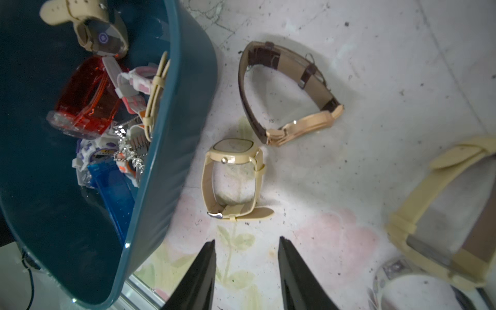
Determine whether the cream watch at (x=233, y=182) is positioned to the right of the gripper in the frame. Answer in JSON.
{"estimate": false}
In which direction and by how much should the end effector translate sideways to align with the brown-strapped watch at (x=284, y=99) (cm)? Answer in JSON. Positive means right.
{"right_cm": 2.9}
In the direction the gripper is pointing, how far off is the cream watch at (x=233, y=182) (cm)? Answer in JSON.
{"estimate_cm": 6.7}
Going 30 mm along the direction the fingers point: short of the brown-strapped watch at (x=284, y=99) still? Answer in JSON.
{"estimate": true}
